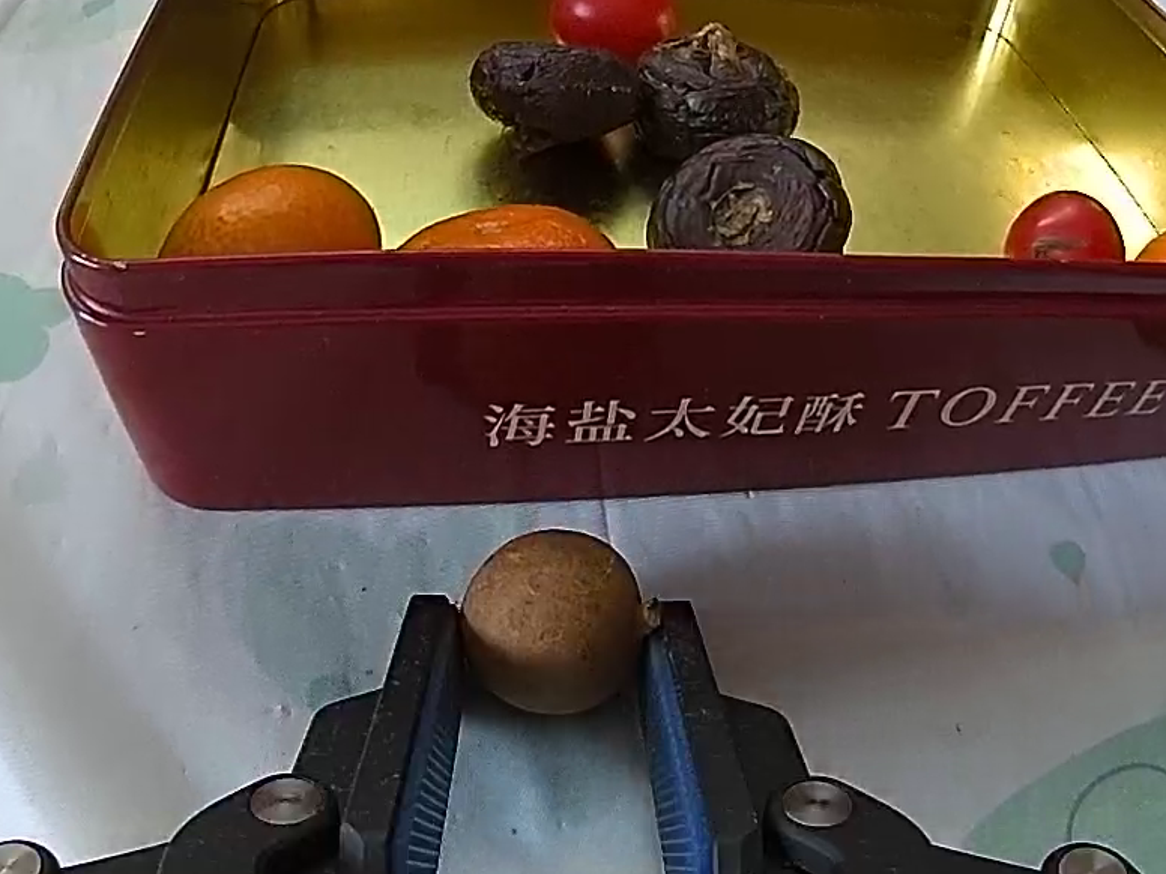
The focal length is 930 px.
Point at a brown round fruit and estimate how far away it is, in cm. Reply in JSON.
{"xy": [553, 613], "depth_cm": 11.1}
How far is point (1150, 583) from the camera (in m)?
0.140
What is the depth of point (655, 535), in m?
0.144
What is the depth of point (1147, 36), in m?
0.195
